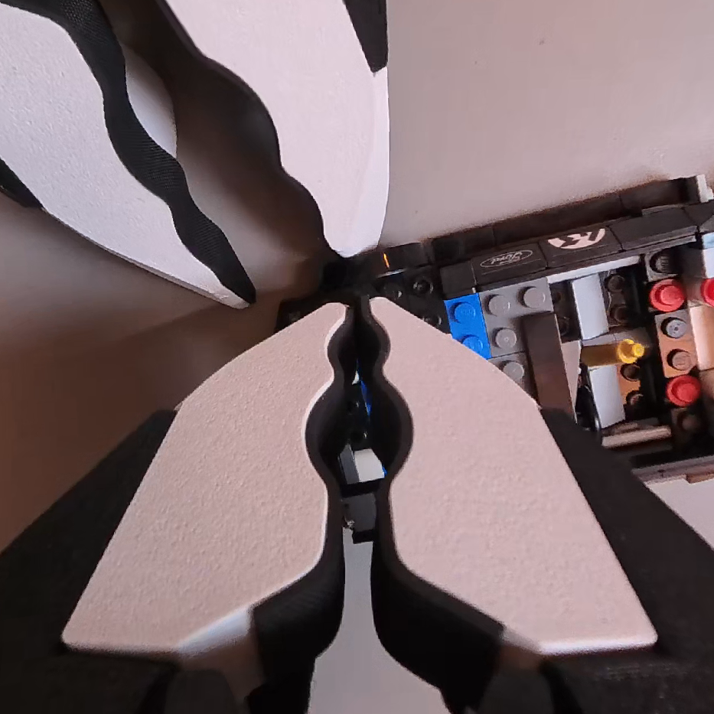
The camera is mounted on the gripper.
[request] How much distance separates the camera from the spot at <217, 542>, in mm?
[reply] About 75 millimeters
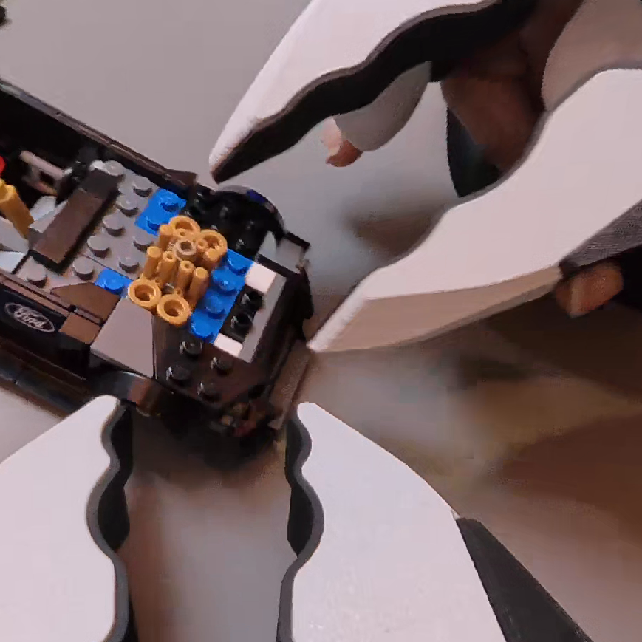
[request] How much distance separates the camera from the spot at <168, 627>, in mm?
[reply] About 125 millimeters
